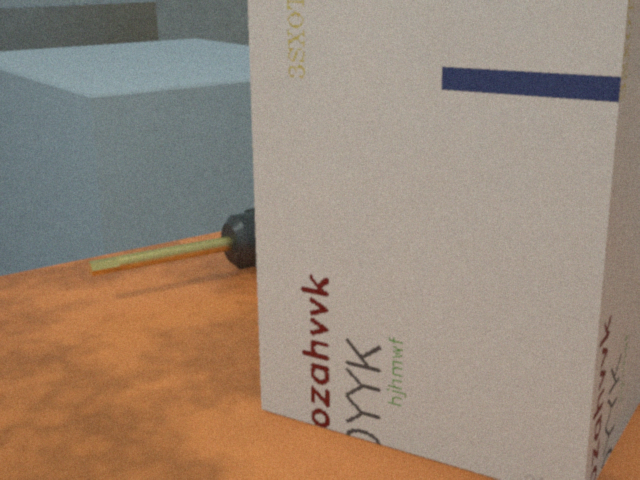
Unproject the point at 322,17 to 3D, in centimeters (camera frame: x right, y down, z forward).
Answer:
(0.1, -5.0, 20.1)

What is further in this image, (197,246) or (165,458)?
(197,246)

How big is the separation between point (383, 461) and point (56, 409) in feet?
0.30

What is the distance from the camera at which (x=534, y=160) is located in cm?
18.4

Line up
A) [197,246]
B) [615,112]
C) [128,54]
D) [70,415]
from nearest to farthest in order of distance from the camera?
1. [615,112]
2. [70,415]
3. [197,246]
4. [128,54]

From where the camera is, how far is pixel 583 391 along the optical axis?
192 mm

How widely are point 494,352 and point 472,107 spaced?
5.5cm

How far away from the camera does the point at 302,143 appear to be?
213mm

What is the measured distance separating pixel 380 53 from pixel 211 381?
113mm

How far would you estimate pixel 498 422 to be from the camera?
8.08 inches

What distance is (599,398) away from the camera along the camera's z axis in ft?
0.65

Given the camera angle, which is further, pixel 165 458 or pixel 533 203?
pixel 165 458

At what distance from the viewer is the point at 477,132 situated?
0.621ft

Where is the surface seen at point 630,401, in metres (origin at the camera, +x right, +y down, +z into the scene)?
(0.080, 0.042, 0.232)

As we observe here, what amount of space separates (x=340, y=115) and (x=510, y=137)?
0.04m

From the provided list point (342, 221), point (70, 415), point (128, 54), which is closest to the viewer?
point (342, 221)

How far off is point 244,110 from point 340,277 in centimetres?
112.2

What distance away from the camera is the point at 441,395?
21.1cm

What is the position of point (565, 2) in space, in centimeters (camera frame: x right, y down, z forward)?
(4.7, -4.6, 17.3)

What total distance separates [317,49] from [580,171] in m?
0.07

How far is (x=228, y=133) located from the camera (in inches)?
51.57

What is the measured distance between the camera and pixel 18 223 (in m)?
1.56
